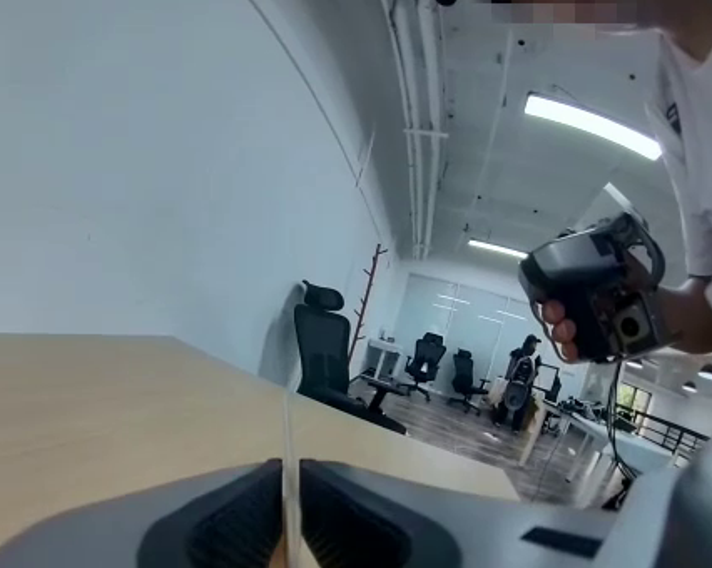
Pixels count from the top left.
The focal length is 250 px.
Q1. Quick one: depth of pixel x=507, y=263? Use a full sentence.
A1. Pixel x=507, y=263 has a depth from the camera of 206.4 in.

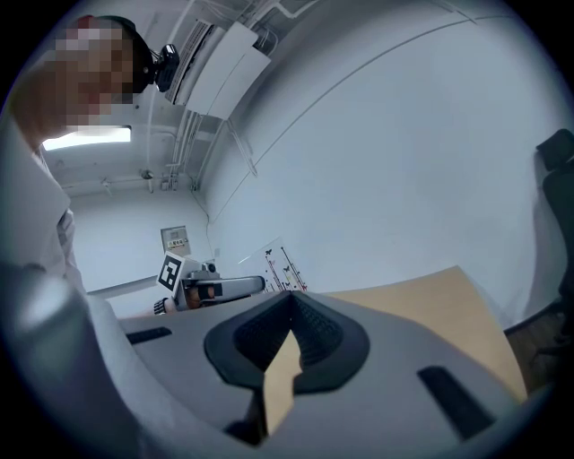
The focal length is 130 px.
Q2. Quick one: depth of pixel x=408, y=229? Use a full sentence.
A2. Pixel x=408, y=229 has a depth from the camera of 23.7 in.

